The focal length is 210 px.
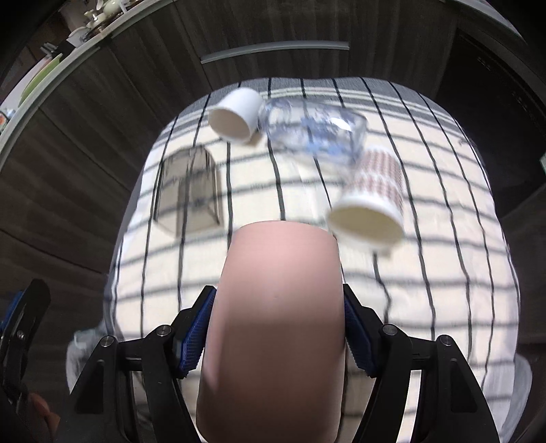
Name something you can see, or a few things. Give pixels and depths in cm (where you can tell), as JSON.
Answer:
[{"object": "table", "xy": [444, 273], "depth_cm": 17.8}, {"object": "clear faceted glass", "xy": [188, 191]}, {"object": "smooth pink cup", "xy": [273, 317], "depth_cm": 7.5}, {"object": "white plastic cup", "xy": [235, 116], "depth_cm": 23.1}]

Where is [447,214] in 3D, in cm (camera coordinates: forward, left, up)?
(20.0, -21.5, 2.5)

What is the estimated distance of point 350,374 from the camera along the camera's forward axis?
16.0 centimetres

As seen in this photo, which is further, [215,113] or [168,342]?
[215,113]

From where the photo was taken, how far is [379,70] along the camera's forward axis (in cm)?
57.7

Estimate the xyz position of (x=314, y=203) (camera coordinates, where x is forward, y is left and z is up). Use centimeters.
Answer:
(23.1, -4.3, 3.4)

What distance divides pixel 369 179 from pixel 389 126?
0.583 ft

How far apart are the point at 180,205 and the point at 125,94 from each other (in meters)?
0.976

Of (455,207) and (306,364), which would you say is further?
(455,207)

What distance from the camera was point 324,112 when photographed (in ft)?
0.644

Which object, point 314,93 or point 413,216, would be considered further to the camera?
point 314,93

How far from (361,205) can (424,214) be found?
12.2 centimetres

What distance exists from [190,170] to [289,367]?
0.220 m

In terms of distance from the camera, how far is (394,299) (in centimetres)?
18.0

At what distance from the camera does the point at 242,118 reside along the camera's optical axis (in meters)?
0.231

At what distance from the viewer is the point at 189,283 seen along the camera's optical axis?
0.218m

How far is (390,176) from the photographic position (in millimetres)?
167

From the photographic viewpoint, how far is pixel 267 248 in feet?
0.290
